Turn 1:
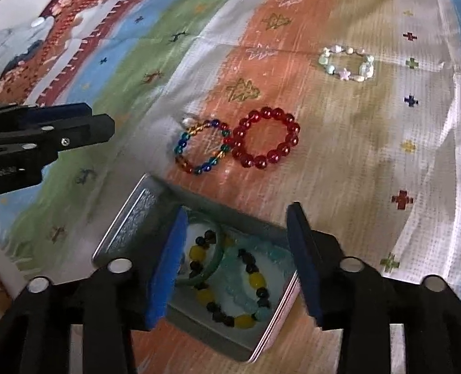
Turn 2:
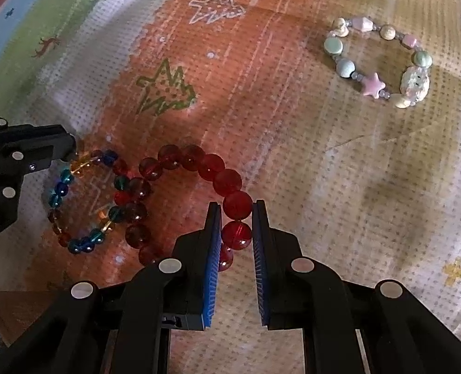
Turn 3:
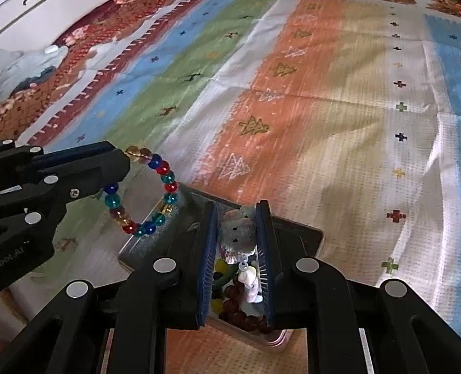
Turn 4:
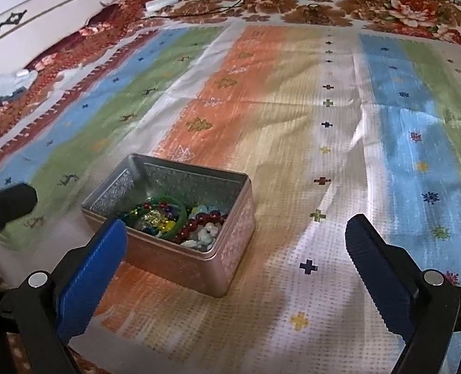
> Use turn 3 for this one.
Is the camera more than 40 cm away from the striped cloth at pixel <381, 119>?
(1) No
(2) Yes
1
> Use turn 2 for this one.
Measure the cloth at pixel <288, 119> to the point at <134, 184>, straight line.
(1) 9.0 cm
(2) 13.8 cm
1
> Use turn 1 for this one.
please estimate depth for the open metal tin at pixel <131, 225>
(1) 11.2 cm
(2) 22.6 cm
2
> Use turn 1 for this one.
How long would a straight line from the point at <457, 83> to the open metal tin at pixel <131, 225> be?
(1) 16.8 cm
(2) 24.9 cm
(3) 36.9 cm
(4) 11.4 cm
3
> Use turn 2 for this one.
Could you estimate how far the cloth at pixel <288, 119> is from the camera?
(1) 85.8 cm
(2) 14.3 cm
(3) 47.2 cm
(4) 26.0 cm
2
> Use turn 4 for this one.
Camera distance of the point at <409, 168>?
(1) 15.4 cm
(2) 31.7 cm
2
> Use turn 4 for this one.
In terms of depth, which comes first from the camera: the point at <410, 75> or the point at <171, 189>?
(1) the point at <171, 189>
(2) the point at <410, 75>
1
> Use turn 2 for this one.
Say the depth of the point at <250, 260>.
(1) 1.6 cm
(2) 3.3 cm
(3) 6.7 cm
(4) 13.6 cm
4
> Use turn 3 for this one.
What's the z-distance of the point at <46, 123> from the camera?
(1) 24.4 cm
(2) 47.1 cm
2
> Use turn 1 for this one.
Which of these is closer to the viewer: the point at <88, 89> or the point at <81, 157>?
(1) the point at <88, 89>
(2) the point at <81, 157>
2
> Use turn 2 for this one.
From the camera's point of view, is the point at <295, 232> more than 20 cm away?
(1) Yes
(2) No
2
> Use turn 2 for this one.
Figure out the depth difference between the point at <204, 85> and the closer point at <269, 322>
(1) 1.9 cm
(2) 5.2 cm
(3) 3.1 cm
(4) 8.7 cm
4
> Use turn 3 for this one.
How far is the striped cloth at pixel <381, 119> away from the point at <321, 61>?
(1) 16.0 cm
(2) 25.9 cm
1
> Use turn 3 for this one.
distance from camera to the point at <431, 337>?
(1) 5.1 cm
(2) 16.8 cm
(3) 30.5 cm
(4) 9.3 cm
1
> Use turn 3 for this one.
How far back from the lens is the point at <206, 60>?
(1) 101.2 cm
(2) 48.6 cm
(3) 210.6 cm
2
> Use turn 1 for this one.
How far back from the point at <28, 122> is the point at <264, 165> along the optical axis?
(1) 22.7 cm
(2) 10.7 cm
2
